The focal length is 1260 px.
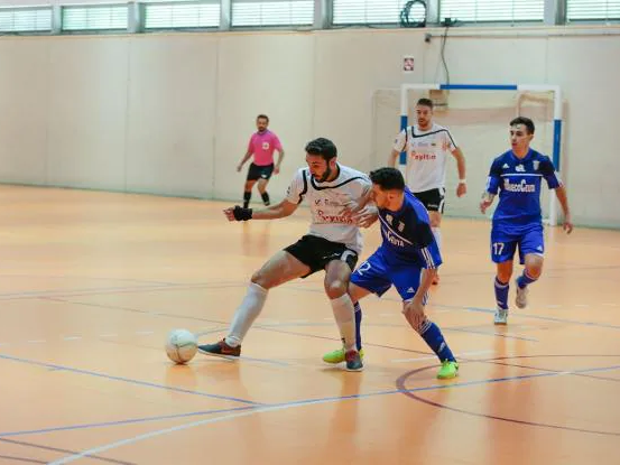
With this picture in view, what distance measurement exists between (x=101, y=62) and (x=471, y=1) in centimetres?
1129

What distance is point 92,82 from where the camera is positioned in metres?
34.3

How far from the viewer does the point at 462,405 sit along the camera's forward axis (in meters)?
8.24

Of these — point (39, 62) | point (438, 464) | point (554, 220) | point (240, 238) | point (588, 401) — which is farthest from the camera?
point (39, 62)

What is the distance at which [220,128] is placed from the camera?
3160 centimetres

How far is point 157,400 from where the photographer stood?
26.5 feet

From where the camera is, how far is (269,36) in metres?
30.6

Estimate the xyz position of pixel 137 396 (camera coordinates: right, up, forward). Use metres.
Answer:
(-1.13, -1.07, 8.22)

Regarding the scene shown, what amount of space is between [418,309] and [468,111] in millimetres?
18502

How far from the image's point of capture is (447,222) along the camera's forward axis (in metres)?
26.3

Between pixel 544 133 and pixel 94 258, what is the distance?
1212 cm

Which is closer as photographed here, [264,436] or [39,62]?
[264,436]

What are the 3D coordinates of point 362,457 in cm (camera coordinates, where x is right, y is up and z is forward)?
(28, -120, 668)

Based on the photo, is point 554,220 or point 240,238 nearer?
point 240,238

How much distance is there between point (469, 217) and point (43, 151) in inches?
550

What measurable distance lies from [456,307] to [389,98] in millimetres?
15531

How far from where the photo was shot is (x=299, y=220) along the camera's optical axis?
26.3 metres

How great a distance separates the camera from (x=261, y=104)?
30833mm

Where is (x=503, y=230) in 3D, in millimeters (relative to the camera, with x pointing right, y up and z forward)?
(1919, 22, 12466)

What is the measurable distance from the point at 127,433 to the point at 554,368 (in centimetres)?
396

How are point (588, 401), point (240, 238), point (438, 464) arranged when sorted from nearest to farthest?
1. point (438, 464)
2. point (588, 401)
3. point (240, 238)

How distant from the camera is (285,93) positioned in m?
30.4

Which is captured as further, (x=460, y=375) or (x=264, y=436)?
(x=460, y=375)
